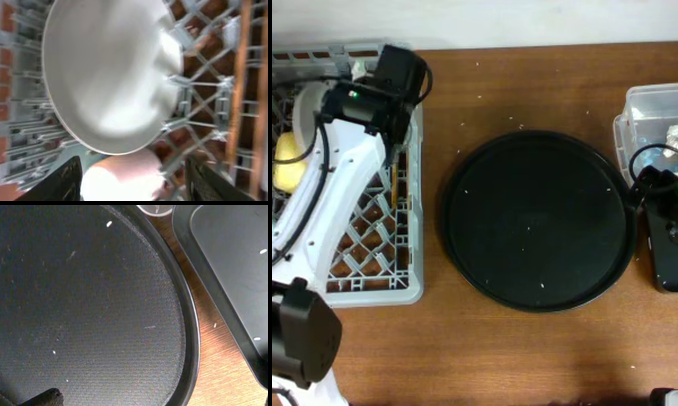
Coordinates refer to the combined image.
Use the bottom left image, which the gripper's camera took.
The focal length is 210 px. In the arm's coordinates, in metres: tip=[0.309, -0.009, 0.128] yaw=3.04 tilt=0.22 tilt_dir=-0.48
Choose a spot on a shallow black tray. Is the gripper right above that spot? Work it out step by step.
Shallow black tray: pixel (250, 303)
Where the gripper would land: (188, 318)
Error right in the picture ≈ 0.057 m
Error up in the picture ≈ 0.014 m
Picture right, in the arm's axes = (cos(yaw), sin(yaw)) = (cos(3.04), sin(3.04)) = (-0.995, 0.101)
Picture up, in the arm's axes = (-sin(yaw), cos(yaw)) = (-0.101, -0.995)
Move = error right × picture right + error up × picture up = 0.057 × (-0.995, 0.101) + 0.014 × (-0.101, -0.995) = (-0.058, -0.008) m
New position = tip + move = (0.309, -0.009) + (-0.058, -0.008) = (0.251, -0.017) m
Length of the move = √((-0.058)² + (-0.008)²) = 0.059 m
Lined up (within 0.02 m)? 0.059 ≥ 0.02, so no
